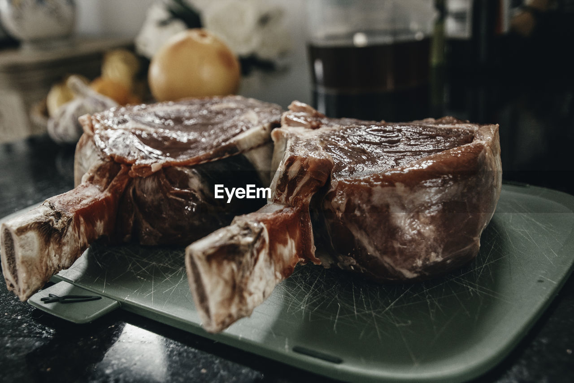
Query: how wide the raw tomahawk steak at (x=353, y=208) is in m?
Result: About 0.107m
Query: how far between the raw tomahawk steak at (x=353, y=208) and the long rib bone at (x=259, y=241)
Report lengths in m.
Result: About 0.063m
